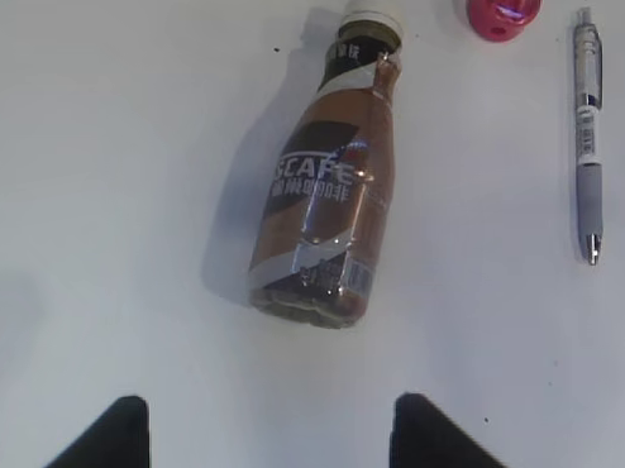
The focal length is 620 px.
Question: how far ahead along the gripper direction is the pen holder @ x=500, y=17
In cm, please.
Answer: 26.9 cm

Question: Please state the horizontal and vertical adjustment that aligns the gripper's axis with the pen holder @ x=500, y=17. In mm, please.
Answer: right: 127 mm and up: 81 mm

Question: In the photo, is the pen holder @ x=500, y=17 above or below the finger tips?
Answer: above

